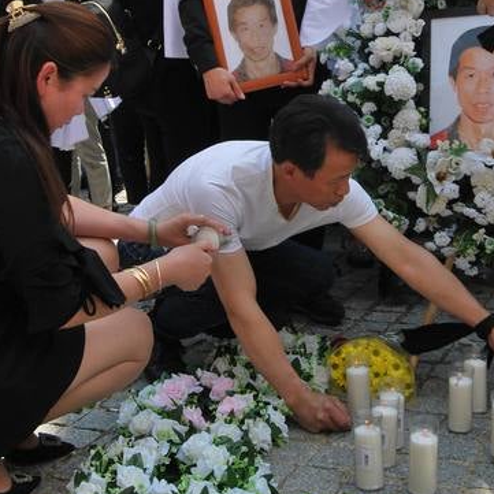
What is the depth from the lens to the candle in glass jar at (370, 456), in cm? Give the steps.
Edge pixels: (367, 421), (370, 491)
Physical size parallel to the image plane ~ 20.5 cm
Size in pixels = sqrt((370 - 367)**2 + (491 - 421)**2) = 70 px
Focal length ~ 1030 px
Depth = focal length * physical size / size in pixels = 1030 * 20.5 / 70 = 301.6 cm
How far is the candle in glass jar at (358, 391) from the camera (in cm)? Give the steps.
Edge pixels: (356, 364), (360, 423)
Physical size parallel to the image plane ~ 19.9 cm
Size in pixels = sqrt((360 - 356)**2 + (423 - 364)**2) = 59 px
Depth = focal length * physical size / size in pixels = 1030 * 19.9 / 59 = 347.4 cm
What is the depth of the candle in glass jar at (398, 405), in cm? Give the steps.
Edge pixels: (379, 392), (404, 444)
Physical size parallel to the image plane ~ 18.6 cm
Size in pixels = sqrt((404 - 379)**2 + (444 - 392)**2) = 58 px
Depth = focal length * physical size / size in pixels = 1030 * 18.6 / 58 = 330.3 cm
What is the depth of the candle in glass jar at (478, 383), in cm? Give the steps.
Edge pixels: (472, 356), (484, 414)
Physical size parallel to the image plane ~ 20.0 cm
Size in pixels = sqrt((484 - 472)**2 + (414 - 356)**2) = 59 px
Depth = focal length * physical size / size in pixels = 1030 * 20.0 / 59 = 349.2 cm
